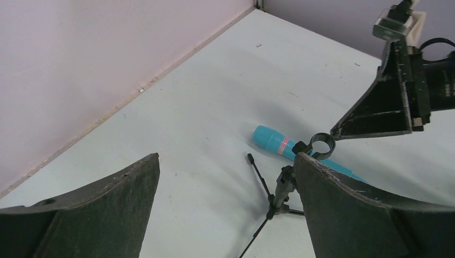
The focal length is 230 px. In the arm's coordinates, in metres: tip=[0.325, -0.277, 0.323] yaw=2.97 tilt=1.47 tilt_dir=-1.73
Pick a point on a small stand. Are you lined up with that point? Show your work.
Small stand: pixel (278, 208)
Spot straight below the gripper: (245, 239)
Offset right in the picture ~ 0.059 m
Offset up in the picture ~ 0.040 m
Picture right, in the arm's axes = (cos(yaw), sin(yaw)) = (cos(2.97), sin(2.97)) = (-0.985, 0.171)
Picture up, in the arm's axes = (-sin(yaw), cos(yaw)) = (-0.171, -0.985)
Move = offset right * picture right + offset up * picture up = 0.059 * (-0.985, 0.171) + 0.040 * (-0.171, -0.985) = (-0.065, -0.029) m
Target = tip + move = (0.325, -0.277) + (-0.065, -0.029) = (0.260, -0.306) m
Distance to move = sqrt((-0.065)**2 + (-0.029)**2) = 0.071 m
Lined up (within 0.02 m)? 0.071 >= 0.02, so no
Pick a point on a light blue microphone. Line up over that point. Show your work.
Light blue microphone: pixel (270, 140)
Spot straight below the gripper: (245, 239)
Offset right in the picture ~ 0.060 m
Offset up in the picture ~ 0.177 m
Picture right, in the arm's axes = (cos(yaw), sin(yaw)) = (cos(2.97), sin(2.97)) = (-0.985, 0.171)
Picture up, in the arm's axes = (-sin(yaw), cos(yaw)) = (-0.171, -0.985)
Move = offset right * picture right + offset up * picture up = 0.060 * (-0.985, 0.171) + 0.177 * (-0.171, -0.985) = (-0.089, -0.164) m
Target = tip + move = (0.325, -0.277) + (-0.089, -0.164) = (0.236, -0.441) m
Distance to move = sqrt((-0.089)**2 + (-0.164)**2) = 0.187 m
Lined up before the move (within 0.02 m)? 0.187 >= 0.02, so no
